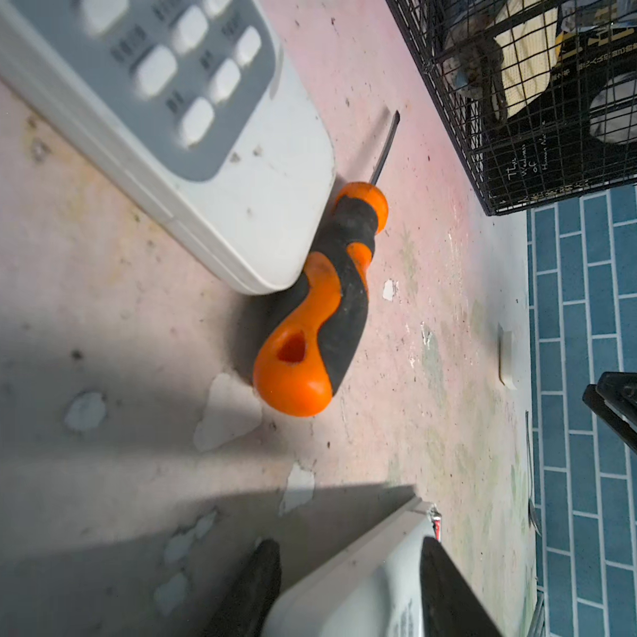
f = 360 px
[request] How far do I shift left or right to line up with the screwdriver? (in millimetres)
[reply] left by 6
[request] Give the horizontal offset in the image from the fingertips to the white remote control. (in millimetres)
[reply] left by 31
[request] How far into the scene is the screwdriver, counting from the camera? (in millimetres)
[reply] 88
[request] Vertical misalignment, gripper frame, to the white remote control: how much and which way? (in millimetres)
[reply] up by 99
